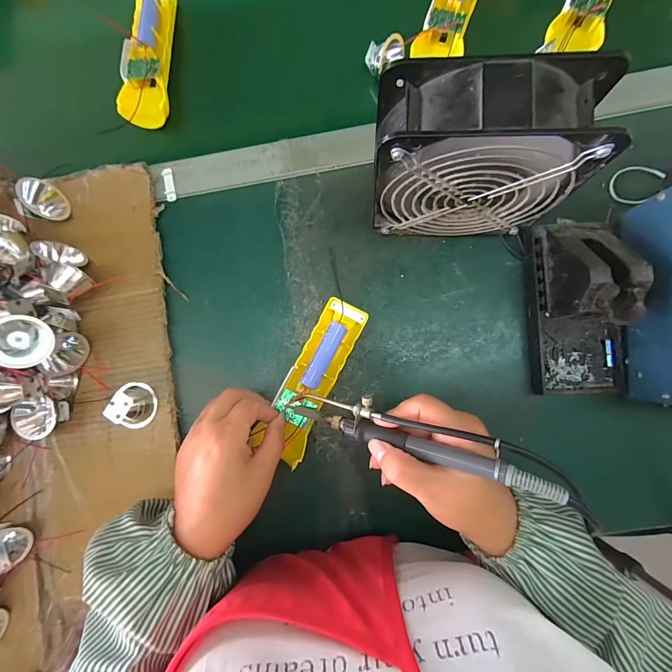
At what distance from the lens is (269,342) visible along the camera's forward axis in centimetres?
34.6

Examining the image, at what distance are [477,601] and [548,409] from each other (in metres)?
0.407

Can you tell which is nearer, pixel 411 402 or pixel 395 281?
pixel 411 402

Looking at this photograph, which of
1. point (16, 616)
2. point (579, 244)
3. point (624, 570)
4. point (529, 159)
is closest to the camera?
point (529, 159)

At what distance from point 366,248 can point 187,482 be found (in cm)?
26.2

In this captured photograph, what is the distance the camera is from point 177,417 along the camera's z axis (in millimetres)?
339

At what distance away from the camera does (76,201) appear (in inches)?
14.26

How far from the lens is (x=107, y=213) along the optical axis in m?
0.359

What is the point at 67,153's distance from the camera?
2.636ft

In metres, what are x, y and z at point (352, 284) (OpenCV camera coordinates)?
(0.017, -0.053, 0.345)

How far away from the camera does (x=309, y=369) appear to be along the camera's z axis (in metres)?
0.312

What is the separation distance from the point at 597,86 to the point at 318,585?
37.1 centimetres

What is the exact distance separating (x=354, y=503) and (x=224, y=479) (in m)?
0.143

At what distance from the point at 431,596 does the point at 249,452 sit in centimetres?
15.7

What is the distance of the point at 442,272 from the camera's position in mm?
340

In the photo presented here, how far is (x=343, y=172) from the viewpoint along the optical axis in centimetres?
35.4

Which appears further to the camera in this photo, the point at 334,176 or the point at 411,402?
the point at 334,176

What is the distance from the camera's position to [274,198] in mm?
358

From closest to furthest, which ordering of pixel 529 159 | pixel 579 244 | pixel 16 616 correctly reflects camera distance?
pixel 529 159, pixel 579 244, pixel 16 616

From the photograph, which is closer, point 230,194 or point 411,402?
point 411,402

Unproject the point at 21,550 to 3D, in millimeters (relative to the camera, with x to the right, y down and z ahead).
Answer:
(-298, 204, 319)

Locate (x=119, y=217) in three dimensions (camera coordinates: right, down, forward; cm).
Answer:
(-22.9, -12.5, 35.6)

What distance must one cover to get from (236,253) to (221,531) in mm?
256
